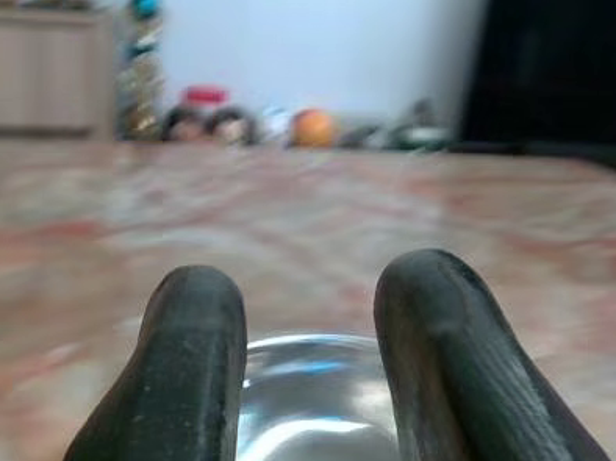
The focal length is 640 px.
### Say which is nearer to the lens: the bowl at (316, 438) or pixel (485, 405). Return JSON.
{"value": "pixel (485, 405)"}

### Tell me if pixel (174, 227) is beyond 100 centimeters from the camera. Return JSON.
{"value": false}

